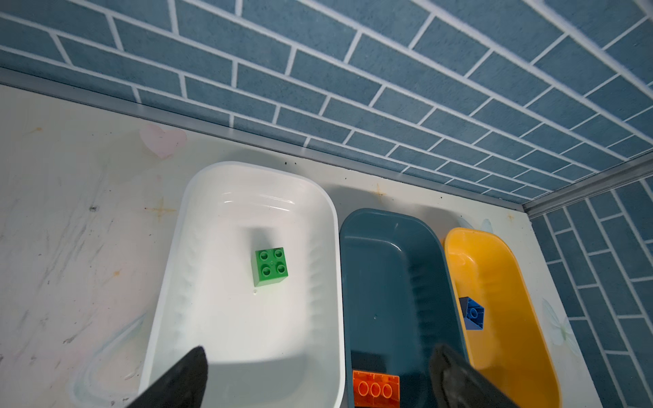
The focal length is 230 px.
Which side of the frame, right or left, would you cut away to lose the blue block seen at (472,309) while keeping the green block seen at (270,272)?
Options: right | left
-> right
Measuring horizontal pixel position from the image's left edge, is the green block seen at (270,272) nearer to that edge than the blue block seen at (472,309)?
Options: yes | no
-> yes
